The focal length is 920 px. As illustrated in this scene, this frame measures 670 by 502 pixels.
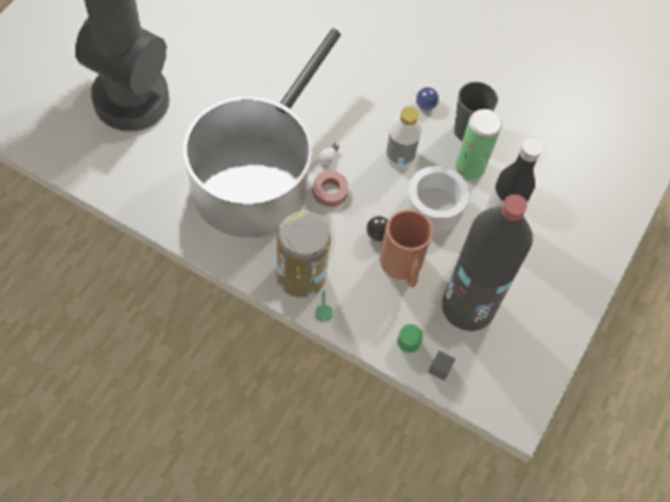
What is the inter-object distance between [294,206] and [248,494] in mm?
831

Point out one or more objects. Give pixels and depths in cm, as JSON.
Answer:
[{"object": "jar", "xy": [302, 255], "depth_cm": 133.4}, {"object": "bottle", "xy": [487, 265], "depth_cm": 126.2}]

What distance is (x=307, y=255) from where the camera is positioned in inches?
52.54

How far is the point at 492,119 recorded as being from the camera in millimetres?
1484

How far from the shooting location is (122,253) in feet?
7.52

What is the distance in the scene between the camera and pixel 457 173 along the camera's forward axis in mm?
1533

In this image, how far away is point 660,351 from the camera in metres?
2.26

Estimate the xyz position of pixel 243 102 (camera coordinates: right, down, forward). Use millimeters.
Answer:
(-149, -241, 1502)

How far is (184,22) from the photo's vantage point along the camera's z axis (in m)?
1.71

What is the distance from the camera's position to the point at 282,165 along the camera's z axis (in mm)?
1570

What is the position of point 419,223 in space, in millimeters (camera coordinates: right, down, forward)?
(134, -44, 1447)

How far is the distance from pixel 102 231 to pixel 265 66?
842mm

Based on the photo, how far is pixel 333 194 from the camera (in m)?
1.53
